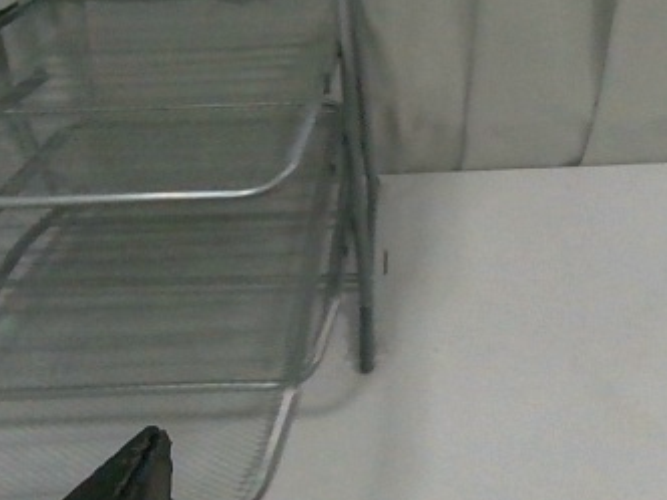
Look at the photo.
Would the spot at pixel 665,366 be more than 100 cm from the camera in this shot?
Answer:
nope
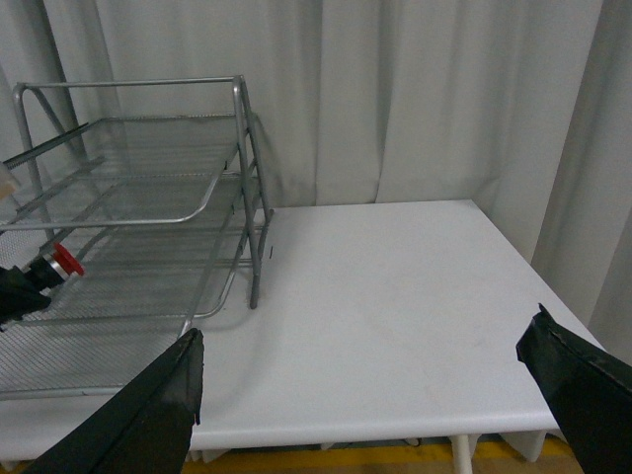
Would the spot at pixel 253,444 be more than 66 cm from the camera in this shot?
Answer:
nope
